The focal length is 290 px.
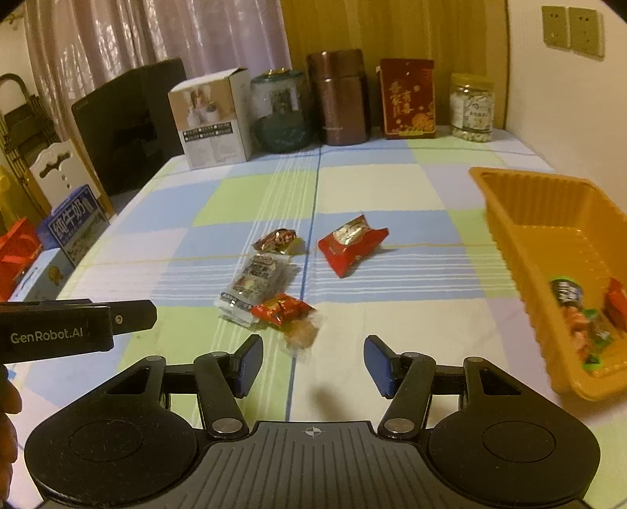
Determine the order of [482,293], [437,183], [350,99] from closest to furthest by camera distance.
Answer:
[482,293]
[437,183]
[350,99]

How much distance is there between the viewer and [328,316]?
0.25m

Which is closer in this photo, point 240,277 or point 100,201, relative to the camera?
point 240,277

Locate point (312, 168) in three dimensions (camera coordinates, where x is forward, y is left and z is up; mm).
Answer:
(484, -1, 177)

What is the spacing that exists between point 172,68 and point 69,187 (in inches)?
31.26

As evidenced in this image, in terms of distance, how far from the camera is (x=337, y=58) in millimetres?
428

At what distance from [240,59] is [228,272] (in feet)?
4.49

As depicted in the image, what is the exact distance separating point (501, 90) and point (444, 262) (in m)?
0.56

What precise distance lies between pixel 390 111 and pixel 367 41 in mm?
175

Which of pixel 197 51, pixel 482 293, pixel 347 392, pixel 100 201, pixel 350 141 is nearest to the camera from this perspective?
pixel 347 392

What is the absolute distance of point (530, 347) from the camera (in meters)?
0.19

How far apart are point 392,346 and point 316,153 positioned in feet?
1.39

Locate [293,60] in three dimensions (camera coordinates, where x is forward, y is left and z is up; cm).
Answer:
(50.3, 3.8, 44.8)

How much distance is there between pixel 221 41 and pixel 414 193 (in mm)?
1371

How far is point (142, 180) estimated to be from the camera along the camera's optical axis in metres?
0.79

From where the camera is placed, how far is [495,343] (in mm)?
202

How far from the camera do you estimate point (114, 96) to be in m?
0.59

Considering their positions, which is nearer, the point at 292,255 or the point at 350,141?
the point at 292,255

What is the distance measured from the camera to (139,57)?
1.03 m

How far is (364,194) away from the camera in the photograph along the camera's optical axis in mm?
396

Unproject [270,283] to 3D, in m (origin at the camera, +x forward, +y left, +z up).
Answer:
(0.274, 0.038, -0.010)

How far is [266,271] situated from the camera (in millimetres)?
278

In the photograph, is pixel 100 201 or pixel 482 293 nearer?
pixel 482 293
